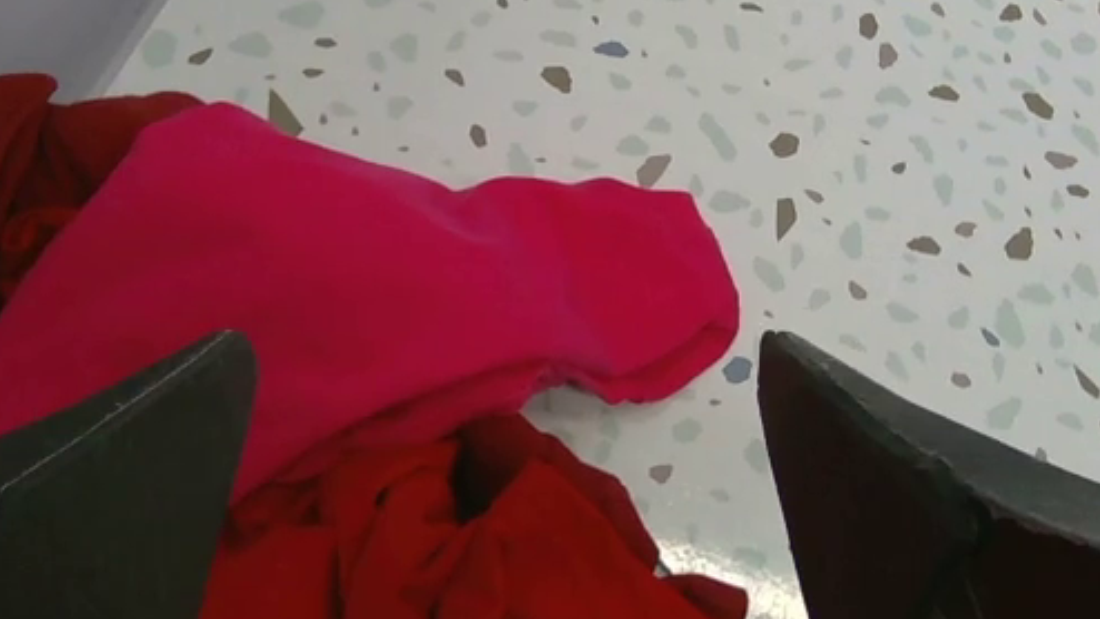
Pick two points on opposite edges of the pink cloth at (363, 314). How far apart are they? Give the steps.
Physical span: about 29.2 cm
Endpoints: (23, 281), (723, 349)
Apparent span = sqrt((723 - 23)^2 + (349 - 281)^2) = 703 px
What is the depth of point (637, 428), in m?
0.397
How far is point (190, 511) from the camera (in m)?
0.120
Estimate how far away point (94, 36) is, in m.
0.445
